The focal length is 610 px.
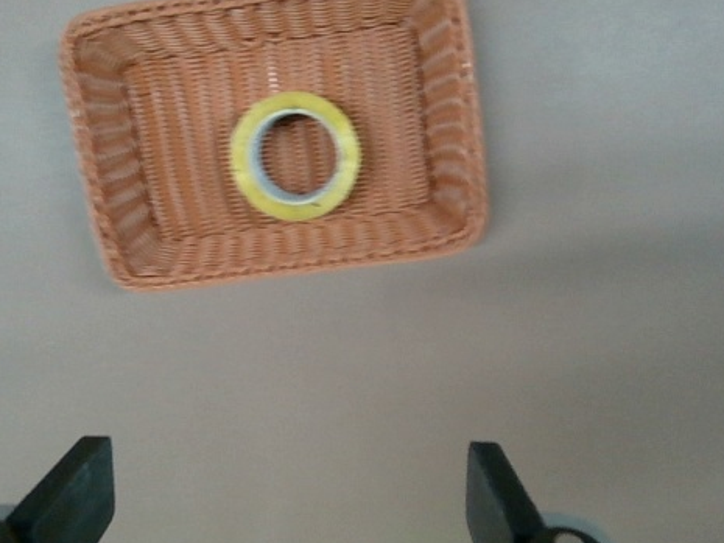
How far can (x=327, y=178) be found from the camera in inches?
22.70

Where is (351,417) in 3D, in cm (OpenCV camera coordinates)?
(-1.2, 15.3, 63.9)

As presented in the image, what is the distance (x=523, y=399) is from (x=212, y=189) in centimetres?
38.3

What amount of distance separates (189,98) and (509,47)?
30.5 centimetres

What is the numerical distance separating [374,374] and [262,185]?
22.9 cm

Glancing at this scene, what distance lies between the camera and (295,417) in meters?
0.637

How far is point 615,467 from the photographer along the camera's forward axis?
664mm

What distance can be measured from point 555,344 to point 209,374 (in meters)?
0.356

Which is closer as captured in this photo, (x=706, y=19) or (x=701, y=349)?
(x=706, y=19)

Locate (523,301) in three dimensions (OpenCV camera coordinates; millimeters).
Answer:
(162, 29, 619)

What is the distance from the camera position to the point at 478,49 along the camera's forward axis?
0.562 metres

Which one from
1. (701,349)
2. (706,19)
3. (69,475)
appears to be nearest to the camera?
(69,475)

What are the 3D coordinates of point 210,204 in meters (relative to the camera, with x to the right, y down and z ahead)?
(-0.147, -0.065, 0.577)

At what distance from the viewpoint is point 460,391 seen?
638 mm

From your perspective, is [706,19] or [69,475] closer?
[69,475]

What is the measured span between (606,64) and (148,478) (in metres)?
0.626

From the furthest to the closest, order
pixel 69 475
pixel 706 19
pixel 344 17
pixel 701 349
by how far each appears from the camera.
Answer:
pixel 701 349
pixel 706 19
pixel 344 17
pixel 69 475

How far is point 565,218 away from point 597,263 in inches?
2.24

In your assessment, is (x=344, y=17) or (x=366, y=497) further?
(x=366, y=497)

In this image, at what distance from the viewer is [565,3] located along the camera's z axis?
1.824ft

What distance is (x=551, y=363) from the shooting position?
0.635 metres

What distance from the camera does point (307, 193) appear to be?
57.9 cm

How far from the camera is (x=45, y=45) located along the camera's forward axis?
0.543 meters
